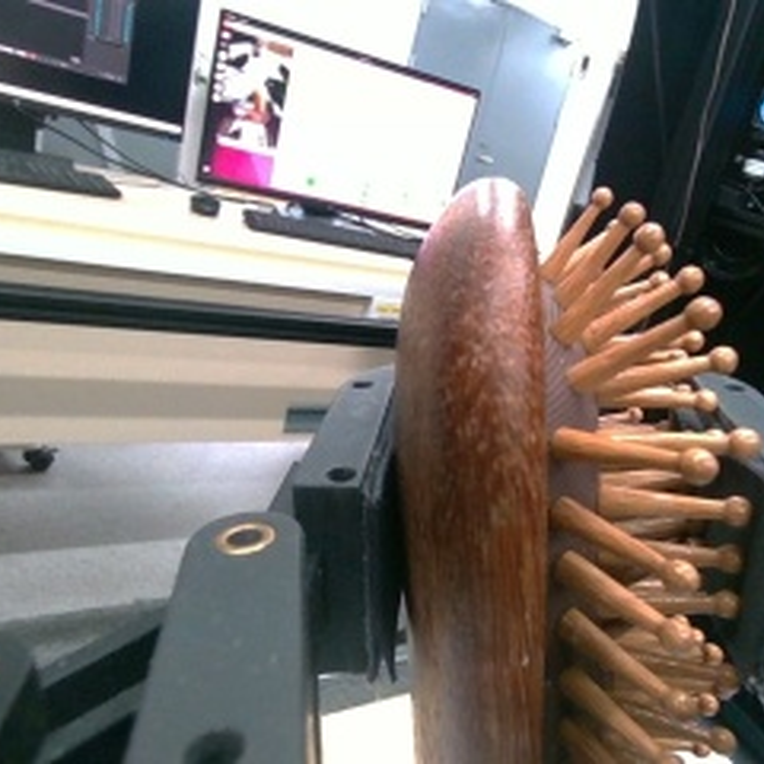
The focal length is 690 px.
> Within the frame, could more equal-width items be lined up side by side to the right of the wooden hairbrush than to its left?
no
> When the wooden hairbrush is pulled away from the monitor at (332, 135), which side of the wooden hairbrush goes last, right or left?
left
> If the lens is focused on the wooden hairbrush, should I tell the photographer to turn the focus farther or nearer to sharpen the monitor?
farther
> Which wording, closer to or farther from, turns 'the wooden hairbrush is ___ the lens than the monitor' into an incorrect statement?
farther from
